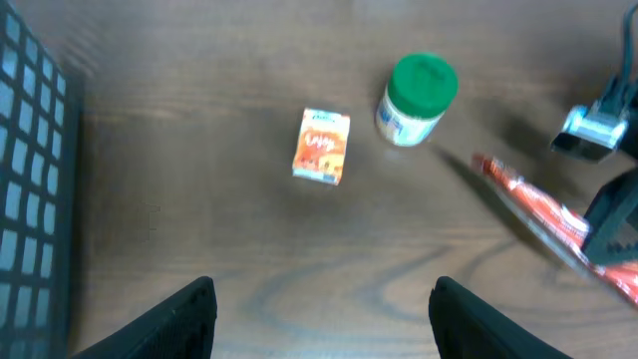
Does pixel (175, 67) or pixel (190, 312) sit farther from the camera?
pixel (175, 67)
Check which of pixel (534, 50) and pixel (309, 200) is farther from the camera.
pixel (534, 50)
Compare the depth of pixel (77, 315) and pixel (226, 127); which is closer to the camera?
pixel (77, 315)
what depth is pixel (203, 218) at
0.335 meters
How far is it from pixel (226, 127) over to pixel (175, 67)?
0.111 meters
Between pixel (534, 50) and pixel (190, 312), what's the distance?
0.546 meters
